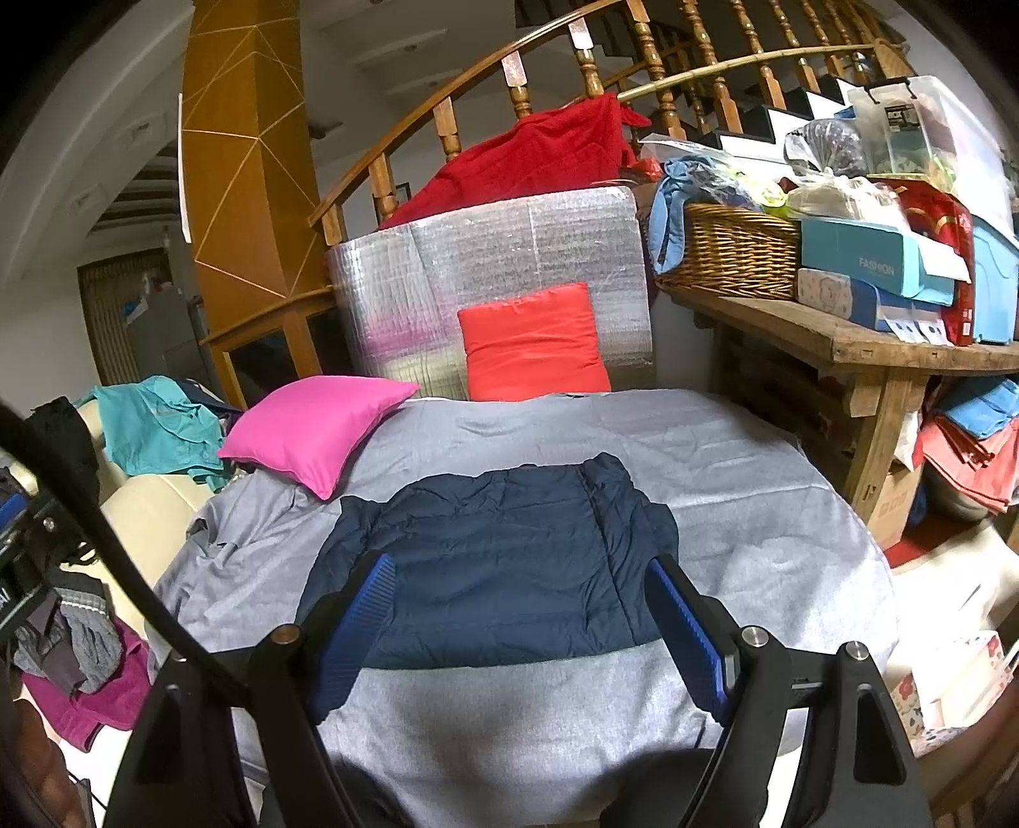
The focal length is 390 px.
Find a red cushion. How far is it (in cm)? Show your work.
Location: (532, 346)
Endpoints: (466, 354), (597, 336)
Size in the image = √((597 − 466)² + (354 − 336)²) = 132 px
Real size ≈ 38.5 cm
Depth = focal length × real size / size in the image = 390 × 38.5 / 132 = 113.8 cm
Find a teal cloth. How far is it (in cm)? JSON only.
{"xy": [178, 438], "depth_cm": 74.7}
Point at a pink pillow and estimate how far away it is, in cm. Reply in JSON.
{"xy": [302, 432], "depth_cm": 74.7}
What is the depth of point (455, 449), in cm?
86.2
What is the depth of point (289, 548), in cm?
63.0
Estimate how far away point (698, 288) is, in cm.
76.0
